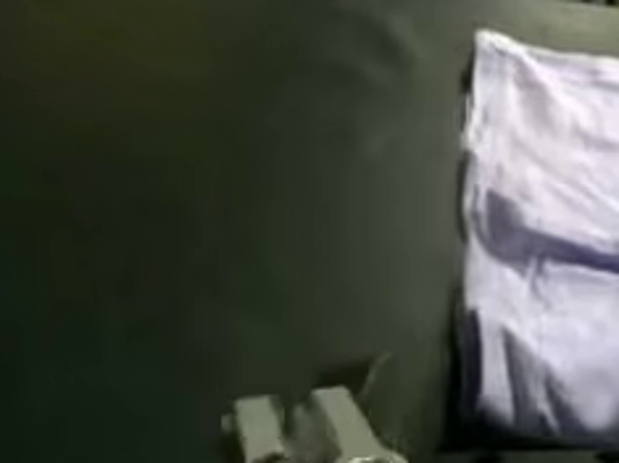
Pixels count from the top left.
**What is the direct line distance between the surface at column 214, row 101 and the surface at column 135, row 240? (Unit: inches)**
around 4.5 inches

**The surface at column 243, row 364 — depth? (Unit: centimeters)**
around 26.2 centimeters

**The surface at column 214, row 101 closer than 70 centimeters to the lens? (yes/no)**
yes

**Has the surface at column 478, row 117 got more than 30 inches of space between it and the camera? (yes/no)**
no

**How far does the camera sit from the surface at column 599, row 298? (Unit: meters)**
around 0.283 meters

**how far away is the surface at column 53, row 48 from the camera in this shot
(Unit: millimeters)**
around 448 millimeters

